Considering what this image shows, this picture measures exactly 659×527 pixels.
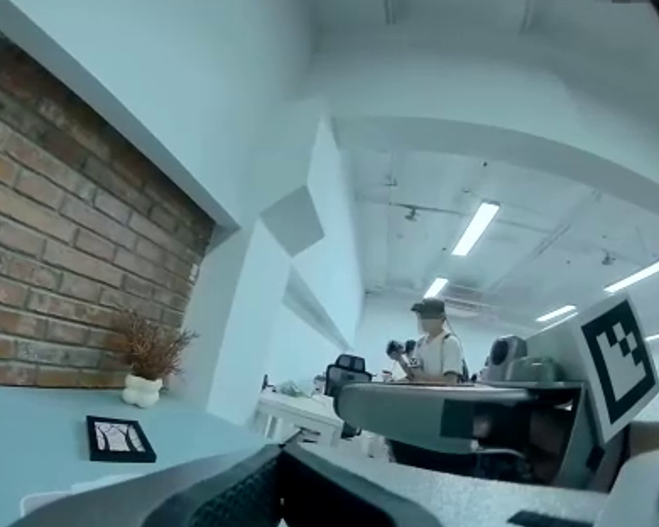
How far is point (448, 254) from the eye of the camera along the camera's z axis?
13.591 ft

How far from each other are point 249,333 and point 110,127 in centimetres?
84.2

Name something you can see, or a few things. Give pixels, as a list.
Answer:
- box [51, 497]

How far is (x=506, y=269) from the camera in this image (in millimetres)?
4187

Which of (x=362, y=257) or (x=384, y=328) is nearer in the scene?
(x=362, y=257)

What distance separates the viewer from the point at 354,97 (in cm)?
129.7

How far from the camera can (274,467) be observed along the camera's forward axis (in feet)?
0.253

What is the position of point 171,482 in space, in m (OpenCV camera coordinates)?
(-0.046, 0.066, 0.049)

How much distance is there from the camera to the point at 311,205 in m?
1.083

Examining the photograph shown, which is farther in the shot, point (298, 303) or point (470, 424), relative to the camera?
point (298, 303)

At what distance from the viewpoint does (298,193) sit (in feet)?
3.261

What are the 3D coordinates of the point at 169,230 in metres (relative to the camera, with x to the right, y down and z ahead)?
(-0.519, -0.130, 0.753)

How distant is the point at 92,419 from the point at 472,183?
11.224 ft

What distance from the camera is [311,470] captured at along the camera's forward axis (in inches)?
2.79

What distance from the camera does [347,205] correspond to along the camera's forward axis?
2908 millimetres

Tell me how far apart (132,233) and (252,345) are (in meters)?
0.632

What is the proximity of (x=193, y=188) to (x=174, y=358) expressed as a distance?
531 millimetres

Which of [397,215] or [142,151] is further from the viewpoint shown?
[397,215]
